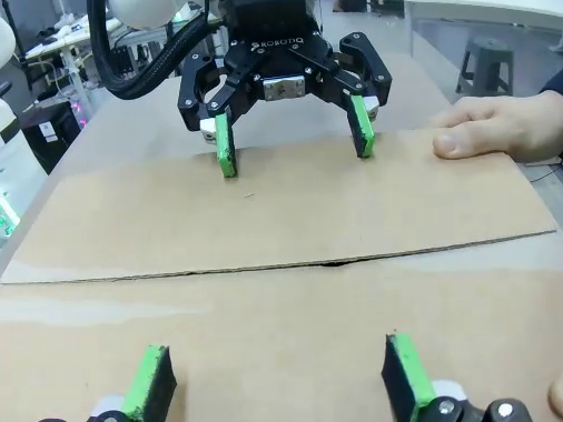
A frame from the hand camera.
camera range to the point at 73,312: 19cm
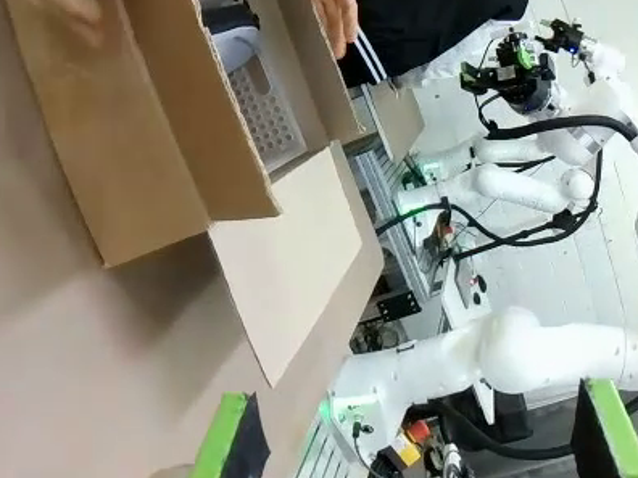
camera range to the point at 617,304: 341cm
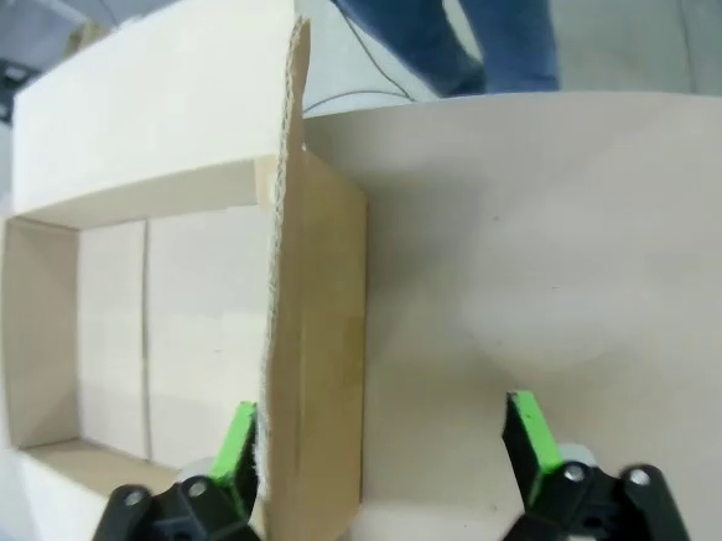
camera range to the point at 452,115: 32cm
